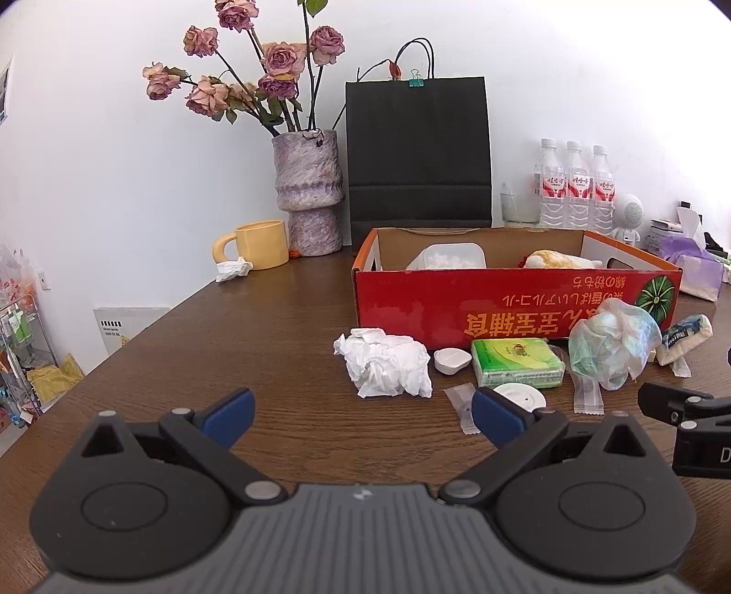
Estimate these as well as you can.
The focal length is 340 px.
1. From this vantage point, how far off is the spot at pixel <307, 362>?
29.6 cm
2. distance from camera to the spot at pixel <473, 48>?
53.3 cm
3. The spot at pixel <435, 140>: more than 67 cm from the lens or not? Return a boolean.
False
